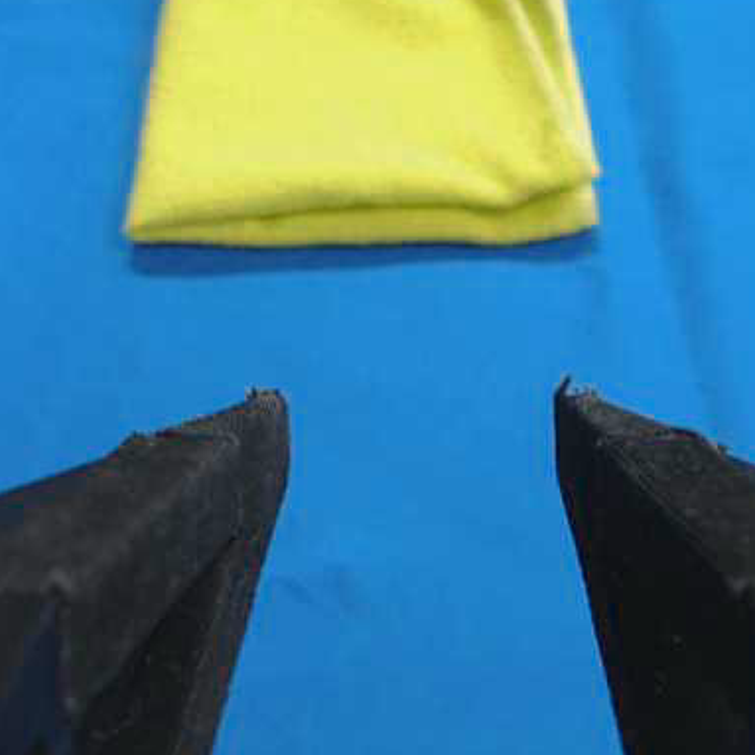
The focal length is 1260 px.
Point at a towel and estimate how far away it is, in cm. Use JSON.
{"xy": [361, 87], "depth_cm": 42.7}
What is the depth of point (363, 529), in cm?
33.9
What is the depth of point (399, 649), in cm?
32.0
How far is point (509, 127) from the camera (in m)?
0.41
